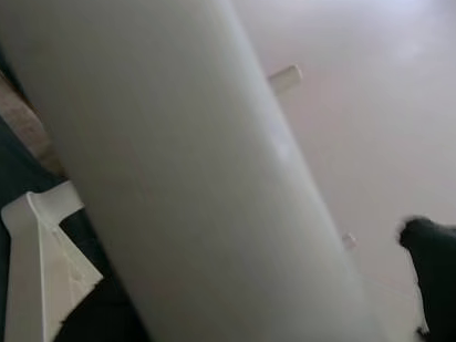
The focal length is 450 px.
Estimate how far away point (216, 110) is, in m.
0.06
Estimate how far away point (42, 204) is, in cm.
54.3
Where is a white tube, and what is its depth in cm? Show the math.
Location: (120, 32)
Edge pixels: (96, 229), (288, 131)
Apparent size = sqrt((288 - 96)^2 + (229 - 131)^2) = 216 px
Actual size ≈ 3.0 cm
Distance from the camera = focal length * actual size / apparent size = 450 * 3.0 / 216 = 6.2 cm
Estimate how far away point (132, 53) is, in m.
0.06
